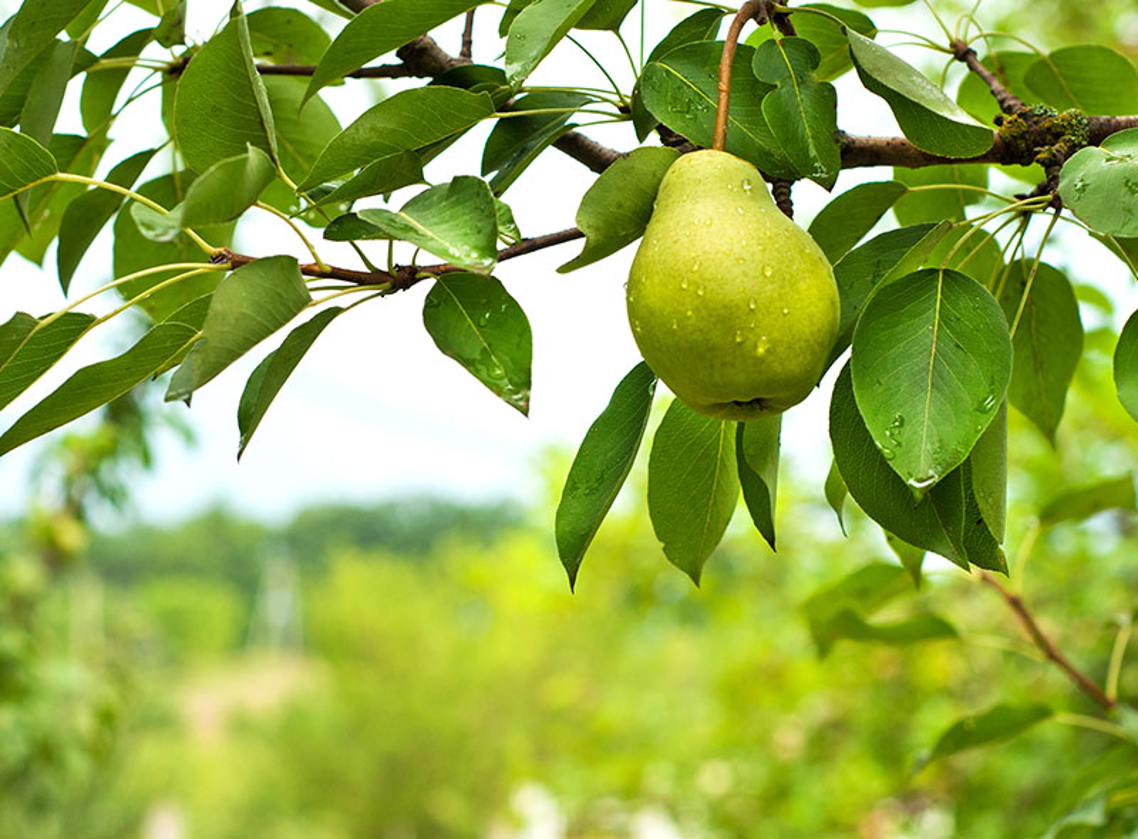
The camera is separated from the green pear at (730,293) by 548 millimetres.
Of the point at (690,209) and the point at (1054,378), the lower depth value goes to the point at (690,209).
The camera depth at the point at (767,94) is 596 millimetres.
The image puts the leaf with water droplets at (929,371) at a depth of 562 millimetres.
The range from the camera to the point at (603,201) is 585 millimetres.
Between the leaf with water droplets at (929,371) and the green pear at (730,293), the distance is 71 millimetres.
